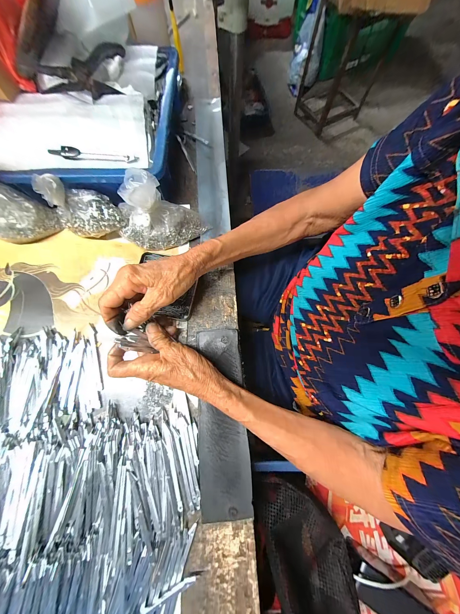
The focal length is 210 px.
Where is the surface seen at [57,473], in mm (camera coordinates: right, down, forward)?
(-188, 181, 227)

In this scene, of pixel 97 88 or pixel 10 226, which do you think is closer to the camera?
pixel 97 88

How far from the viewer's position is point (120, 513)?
22.1 centimetres

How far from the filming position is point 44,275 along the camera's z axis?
33.2 centimetres

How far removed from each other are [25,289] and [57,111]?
257 millimetres

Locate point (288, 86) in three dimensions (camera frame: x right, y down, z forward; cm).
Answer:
(38.2, -144.4, 136.9)

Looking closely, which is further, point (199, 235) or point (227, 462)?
point (199, 235)

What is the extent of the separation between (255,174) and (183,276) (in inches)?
42.21

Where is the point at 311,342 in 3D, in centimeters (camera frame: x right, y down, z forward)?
(11.0, 4.7, 28.2)

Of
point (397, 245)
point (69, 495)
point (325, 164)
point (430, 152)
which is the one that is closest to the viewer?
point (430, 152)

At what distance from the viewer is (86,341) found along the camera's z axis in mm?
298

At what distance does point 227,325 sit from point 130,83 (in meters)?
0.406

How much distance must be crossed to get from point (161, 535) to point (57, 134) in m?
0.512

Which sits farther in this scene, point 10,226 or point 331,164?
point 331,164

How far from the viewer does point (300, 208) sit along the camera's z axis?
0.286m

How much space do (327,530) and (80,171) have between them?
0.646 m

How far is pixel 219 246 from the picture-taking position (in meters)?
0.255

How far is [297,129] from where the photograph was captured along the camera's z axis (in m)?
1.269

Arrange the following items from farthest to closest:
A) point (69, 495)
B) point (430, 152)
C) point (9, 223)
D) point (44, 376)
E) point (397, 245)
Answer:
point (9, 223) > point (44, 376) > point (69, 495) > point (397, 245) > point (430, 152)

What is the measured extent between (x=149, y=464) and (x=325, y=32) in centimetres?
205.3

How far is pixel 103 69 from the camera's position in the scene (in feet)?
1.031

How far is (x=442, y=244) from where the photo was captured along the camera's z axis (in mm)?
154

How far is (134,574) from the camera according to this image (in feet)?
0.696
